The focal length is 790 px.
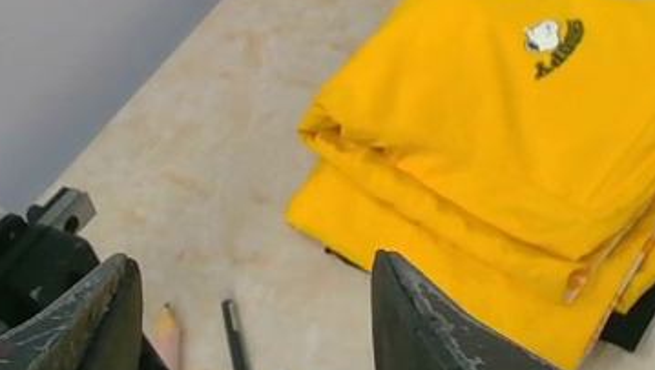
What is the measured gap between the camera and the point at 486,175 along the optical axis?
54.7cm

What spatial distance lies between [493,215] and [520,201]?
0.81 inches

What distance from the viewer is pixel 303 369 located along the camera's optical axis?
0.551 meters

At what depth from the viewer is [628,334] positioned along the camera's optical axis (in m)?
0.476

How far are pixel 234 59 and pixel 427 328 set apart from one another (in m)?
0.721

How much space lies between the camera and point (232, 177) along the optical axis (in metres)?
0.697

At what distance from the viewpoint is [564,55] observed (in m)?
0.564

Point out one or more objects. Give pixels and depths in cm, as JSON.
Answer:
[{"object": "thin dark pen", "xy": [236, 345], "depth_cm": 58.0}]

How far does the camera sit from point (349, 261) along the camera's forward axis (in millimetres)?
587

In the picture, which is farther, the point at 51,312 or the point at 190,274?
the point at 190,274

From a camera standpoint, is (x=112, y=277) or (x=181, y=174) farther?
(x=181, y=174)

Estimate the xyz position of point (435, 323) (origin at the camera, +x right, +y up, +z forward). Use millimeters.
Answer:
(14, -18, 107)

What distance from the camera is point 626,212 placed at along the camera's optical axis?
48.2cm

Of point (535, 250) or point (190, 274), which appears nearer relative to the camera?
point (535, 250)

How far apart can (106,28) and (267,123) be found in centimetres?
25.1

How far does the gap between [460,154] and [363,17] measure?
257 millimetres

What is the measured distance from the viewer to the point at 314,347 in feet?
1.834

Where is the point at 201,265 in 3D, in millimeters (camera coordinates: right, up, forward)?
(-104, -65, 645)
